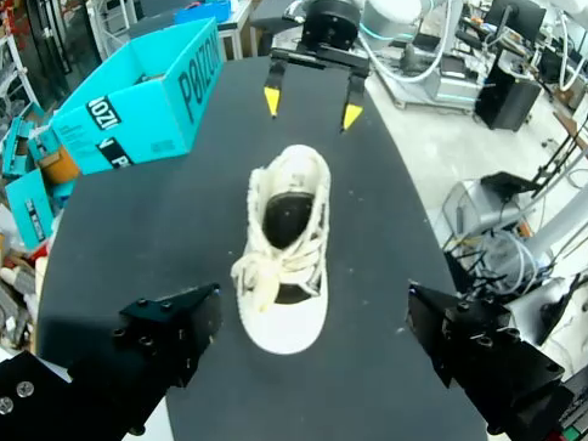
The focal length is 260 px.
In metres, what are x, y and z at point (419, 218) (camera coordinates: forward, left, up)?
(0.353, -0.187, 0.001)

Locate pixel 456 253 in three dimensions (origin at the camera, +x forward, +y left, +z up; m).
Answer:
(0.974, -0.714, -0.159)

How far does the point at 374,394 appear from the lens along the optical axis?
230 mm

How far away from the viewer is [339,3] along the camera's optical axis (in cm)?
23.1

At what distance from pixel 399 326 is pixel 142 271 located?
339mm

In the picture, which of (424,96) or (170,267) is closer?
(170,267)

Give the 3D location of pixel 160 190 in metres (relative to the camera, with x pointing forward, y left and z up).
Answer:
(0.382, 0.220, 0.046)

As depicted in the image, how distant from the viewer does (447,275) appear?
11.95 inches

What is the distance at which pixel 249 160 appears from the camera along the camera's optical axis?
0.41 meters

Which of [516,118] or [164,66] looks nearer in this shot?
[164,66]

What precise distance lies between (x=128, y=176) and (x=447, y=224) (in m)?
1.17

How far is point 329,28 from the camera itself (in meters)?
0.25

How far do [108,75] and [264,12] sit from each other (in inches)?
40.46

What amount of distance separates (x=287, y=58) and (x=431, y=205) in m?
1.18

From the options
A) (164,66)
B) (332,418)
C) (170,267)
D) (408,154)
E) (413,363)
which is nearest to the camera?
(332,418)

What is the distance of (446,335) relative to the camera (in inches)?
2.56

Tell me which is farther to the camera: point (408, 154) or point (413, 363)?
point (408, 154)

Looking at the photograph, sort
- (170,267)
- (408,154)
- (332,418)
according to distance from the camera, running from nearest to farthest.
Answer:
(332,418) → (170,267) → (408,154)

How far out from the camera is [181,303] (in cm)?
8.1

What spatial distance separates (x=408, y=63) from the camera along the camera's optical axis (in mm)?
1790

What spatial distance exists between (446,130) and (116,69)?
2007 millimetres

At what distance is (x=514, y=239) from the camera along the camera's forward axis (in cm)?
70.7

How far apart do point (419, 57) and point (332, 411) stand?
244.3 centimetres
